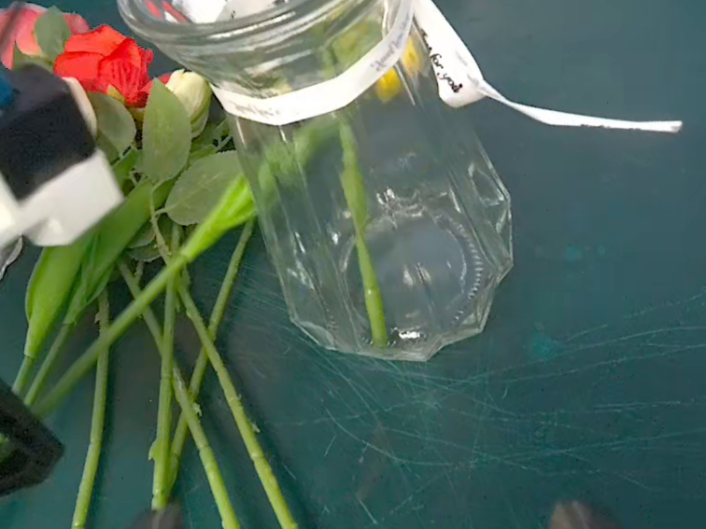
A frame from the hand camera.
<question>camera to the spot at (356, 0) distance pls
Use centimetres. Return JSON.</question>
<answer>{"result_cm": 16.3}</answer>
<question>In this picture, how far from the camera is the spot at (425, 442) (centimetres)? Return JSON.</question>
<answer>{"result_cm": 27.7}</answer>
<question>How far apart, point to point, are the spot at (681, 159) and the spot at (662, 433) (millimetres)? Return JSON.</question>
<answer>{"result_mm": 134}</answer>
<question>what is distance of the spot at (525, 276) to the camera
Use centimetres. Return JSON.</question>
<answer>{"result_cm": 30.4}</answer>
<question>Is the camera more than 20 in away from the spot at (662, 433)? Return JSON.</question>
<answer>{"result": false}</answer>
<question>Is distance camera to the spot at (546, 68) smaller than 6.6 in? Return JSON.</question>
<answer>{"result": false}</answer>
